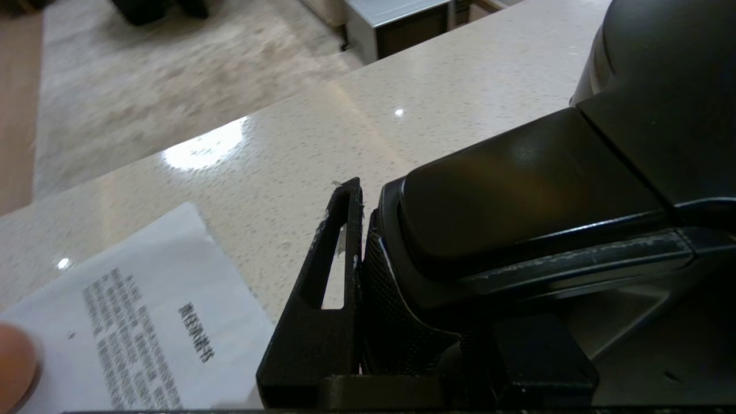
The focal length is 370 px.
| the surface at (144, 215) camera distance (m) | 0.308 |
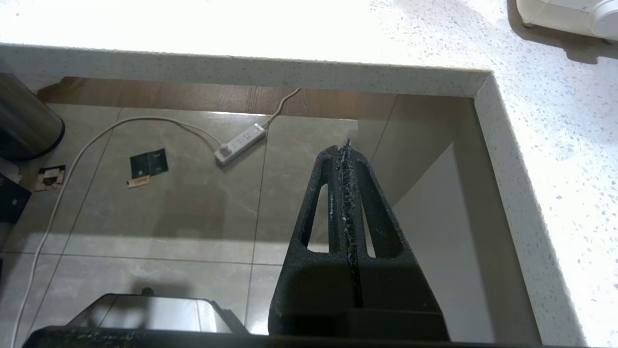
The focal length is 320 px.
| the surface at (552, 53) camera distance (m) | 0.296 |
